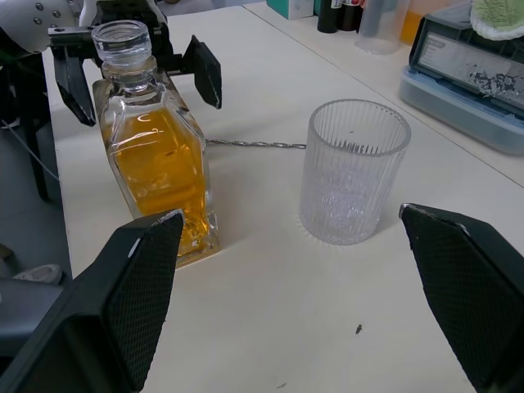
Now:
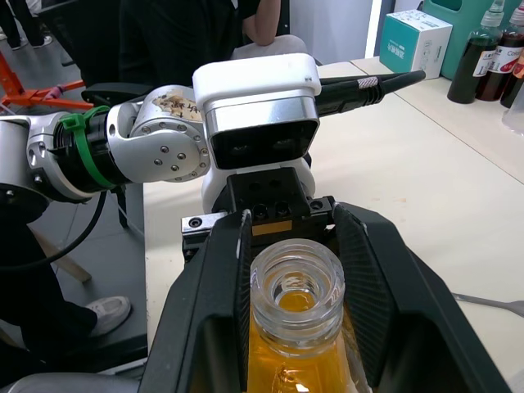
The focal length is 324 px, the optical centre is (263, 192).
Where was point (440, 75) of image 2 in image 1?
[314, 14]
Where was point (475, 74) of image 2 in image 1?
[332, 6]
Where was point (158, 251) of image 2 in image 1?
[66, 142]
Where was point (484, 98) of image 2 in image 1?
[344, 29]
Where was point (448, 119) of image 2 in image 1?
[315, 43]
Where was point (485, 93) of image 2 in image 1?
[345, 25]
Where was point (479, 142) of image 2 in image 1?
[335, 57]
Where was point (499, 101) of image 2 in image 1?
[355, 30]
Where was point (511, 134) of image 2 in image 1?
[359, 52]
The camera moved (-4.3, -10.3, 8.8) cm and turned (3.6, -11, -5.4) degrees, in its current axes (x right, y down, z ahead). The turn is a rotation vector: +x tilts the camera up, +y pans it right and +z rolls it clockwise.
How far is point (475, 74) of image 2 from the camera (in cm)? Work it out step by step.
In image 1: (332, 6)
Lens distortion: small
With the camera's turn undone = (332, 6) rotated by (-3.6, 11, 5.4) degrees = (414, 31)
Parallax in x = 414 - 475 = -61 px
Pixels from centre = 414 - 263 = 151 px
Depth = (focal length * move right - pixels from centre * move ahead) / parallax = (324 * (-4.3) - 151 * 8.8) / (-61) = (-1393.2 - 1328.8) / (-61) = -2722 / (-61) = 44.6 cm
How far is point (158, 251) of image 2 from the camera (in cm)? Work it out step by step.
In image 1: (66, 142)
Lens distortion: small
With the camera's turn undone = (66, 142) rotated by (-3.6, 11, 5.4) degrees = (148, 152)
Parallax in y = 152 - 251 = -99 px
Pixels from centre = 152 - 192 = -40 px
Depth = (focal length * move down - pixels from centre * move ahead) / parallax = (324 * (-10.3) - (-40) * 8.8) / (-99) = (-3337.2 - (-352)) / (-99) = -2985.2 / (-99) = 30.2 cm
